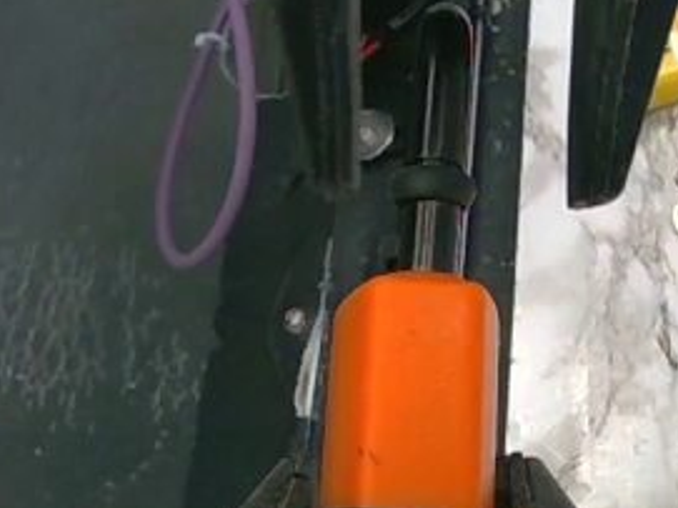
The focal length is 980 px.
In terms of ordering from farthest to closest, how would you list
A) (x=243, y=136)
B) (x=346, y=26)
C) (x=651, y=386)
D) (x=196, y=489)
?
(x=243, y=136) → (x=196, y=489) → (x=651, y=386) → (x=346, y=26)

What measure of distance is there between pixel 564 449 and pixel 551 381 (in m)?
0.030

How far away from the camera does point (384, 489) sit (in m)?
0.096

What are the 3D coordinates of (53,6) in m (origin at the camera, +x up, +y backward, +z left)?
(0.159, -0.683, 0.183)

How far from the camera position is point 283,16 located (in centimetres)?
13.5

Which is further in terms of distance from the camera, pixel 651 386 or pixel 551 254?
pixel 551 254

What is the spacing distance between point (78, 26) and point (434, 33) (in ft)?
1.872

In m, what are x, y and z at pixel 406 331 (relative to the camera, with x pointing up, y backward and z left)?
(-0.008, -0.102, -0.007)

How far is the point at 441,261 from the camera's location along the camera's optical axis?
110 millimetres

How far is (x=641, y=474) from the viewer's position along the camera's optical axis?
369mm

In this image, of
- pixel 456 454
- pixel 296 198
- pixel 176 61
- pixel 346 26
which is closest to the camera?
pixel 456 454

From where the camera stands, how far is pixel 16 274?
0.585m

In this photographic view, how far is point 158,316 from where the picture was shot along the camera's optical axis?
20.49 inches

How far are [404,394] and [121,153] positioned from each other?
511 mm

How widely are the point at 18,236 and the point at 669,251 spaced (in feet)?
1.235

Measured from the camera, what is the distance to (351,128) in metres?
0.146

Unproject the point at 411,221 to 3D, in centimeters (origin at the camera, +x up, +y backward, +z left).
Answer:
(0.4, -11.2, -0.8)

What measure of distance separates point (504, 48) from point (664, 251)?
0.485 ft

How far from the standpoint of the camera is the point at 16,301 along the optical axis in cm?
57.5

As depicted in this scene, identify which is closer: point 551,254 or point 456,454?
point 456,454

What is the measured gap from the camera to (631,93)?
13.8 centimetres

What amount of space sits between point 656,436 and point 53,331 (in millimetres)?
332

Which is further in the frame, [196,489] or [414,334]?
[196,489]
